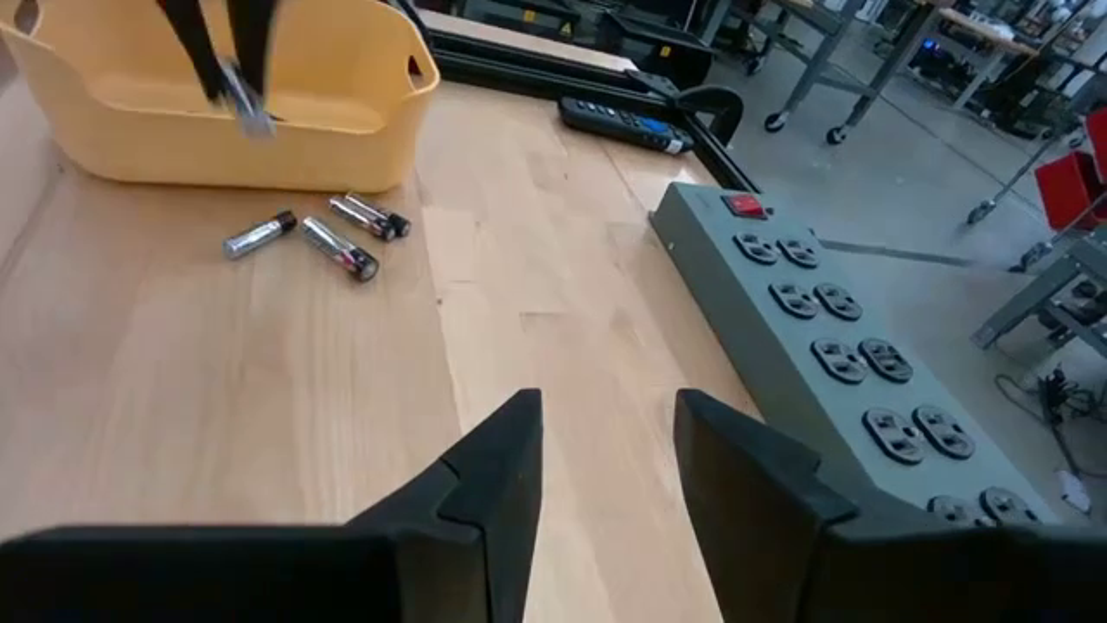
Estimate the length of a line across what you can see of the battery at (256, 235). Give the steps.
Real span ~ 4.2 cm
Edges: (224, 253), (294, 216)
Span in pixels = sqrt((294 - 224)**2 + (253 - 216)**2) = 79 px
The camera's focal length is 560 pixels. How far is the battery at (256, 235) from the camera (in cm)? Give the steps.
Distance = focal length * real span / span in pixels = 560 * 4.2 / 79 = 29.8 cm
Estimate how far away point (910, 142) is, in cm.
397.9
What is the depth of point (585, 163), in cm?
48.7
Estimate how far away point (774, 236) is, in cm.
40.6
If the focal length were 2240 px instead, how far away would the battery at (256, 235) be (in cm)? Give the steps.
Distance = focal length * real span / span in pixels = 2240 * 4.2 / 79 = 119.1 cm
